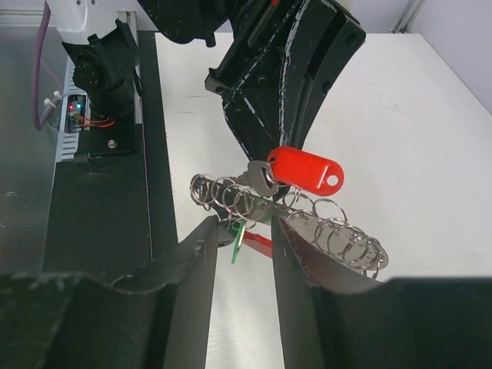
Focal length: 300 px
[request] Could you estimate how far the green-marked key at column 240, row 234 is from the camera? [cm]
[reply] ~21.4 cm
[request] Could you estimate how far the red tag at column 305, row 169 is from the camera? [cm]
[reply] ~17.4 cm
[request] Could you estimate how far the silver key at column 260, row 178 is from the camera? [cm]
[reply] ~19.1 cm
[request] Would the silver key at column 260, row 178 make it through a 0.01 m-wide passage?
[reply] no
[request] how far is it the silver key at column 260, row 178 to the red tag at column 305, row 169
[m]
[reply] ~0.031 m
